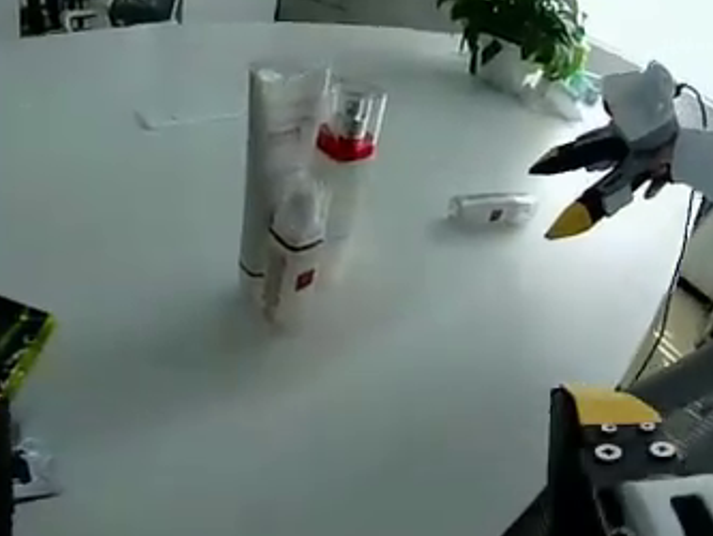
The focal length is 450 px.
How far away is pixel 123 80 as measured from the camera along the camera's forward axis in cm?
62.2

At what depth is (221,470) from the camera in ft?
0.779

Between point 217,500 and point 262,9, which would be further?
point 262,9

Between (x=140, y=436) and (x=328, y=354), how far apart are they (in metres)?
0.143

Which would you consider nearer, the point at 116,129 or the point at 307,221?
the point at 307,221

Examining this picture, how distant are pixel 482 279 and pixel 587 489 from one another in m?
0.367

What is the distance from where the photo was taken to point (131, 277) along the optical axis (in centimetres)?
32.7

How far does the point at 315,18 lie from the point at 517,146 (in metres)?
3.075

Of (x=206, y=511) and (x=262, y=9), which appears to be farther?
(x=262, y=9)

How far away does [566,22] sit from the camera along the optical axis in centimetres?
90.9

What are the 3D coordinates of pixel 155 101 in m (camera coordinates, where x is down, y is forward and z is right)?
(-0.238, 0.580, -0.292)

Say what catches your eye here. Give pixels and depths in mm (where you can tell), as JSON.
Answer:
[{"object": "red band", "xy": [345, 142]}, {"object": "small white bottle", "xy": [292, 271], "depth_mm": 291}, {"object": "tall white tube", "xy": [272, 159], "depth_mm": 262}, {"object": "white round table", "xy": [129, 492], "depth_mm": 209}, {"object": "potted plant", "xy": [517, 20], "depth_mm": 903}]

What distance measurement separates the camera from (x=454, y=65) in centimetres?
113.9

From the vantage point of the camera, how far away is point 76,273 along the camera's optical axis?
0.313 meters

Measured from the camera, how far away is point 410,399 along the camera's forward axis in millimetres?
308

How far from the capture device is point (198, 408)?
0.866ft

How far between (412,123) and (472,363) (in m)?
0.474

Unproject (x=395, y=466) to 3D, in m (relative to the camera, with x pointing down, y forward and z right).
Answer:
(0.125, 0.266, 0.028)
